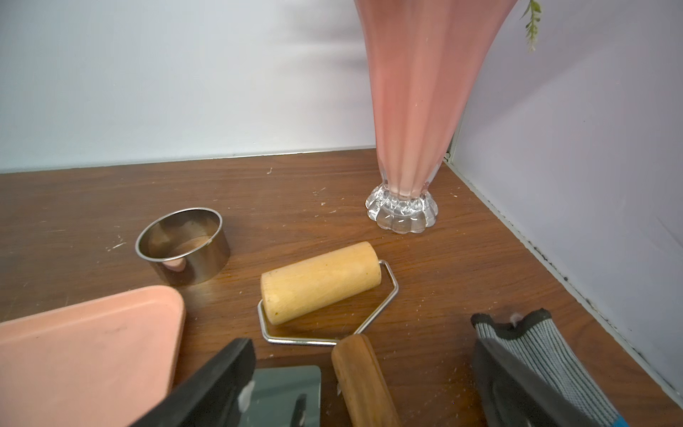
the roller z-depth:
0.189 meters.
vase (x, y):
<403, 206>
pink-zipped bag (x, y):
Pink-zipped bag not visible.
